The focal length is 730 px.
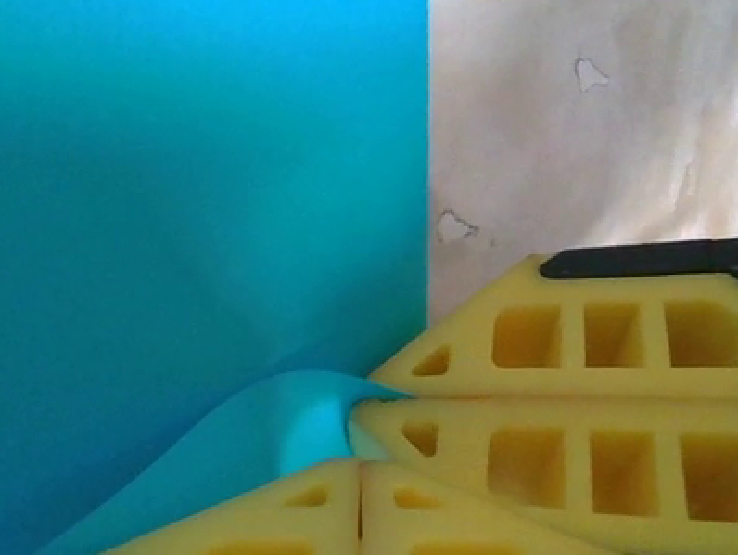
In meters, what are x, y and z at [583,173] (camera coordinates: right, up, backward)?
(0.047, 0.023, -0.161)

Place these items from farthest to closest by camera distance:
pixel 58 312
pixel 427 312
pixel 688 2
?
pixel 688 2, pixel 427 312, pixel 58 312

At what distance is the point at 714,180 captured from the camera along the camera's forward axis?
232mm

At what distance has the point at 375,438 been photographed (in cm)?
10.4

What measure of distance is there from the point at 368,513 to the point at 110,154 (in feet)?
0.15

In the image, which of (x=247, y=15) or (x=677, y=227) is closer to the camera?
(x=247, y=15)

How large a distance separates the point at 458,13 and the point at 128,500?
8.6cm

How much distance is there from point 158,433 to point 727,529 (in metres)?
0.07

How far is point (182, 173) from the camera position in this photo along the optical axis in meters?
0.08

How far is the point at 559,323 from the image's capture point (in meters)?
0.11

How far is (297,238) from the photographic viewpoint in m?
0.10

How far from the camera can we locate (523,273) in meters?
0.12

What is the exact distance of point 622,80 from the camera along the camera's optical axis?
0.17 metres

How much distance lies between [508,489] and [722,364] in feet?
0.11

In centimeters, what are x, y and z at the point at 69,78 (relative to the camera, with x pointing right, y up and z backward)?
(-2.9, 1.9, -6.9)

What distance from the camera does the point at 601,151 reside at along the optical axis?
0.17 metres

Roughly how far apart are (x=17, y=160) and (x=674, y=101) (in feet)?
0.56

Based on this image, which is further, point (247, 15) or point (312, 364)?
point (312, 364)

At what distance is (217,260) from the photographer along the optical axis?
3.50 inches

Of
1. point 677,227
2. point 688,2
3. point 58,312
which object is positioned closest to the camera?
point 58,312

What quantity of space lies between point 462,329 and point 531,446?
0.071 feet

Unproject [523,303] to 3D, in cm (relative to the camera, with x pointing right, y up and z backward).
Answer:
(2.4, -0.4, -11.3)
